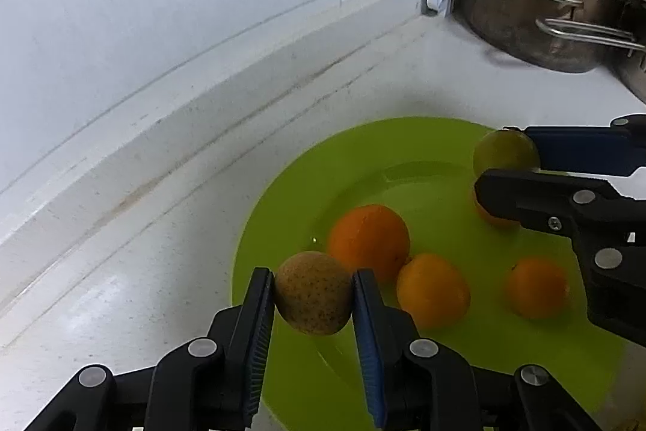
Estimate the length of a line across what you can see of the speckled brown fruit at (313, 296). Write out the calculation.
True size ≈ 2.7 cm
Opposite edges: (313, 251), (313, 336)
Apparent size = 336 - 251 = 85 px
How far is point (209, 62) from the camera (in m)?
0.247
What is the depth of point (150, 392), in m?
0.061
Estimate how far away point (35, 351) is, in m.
0.168
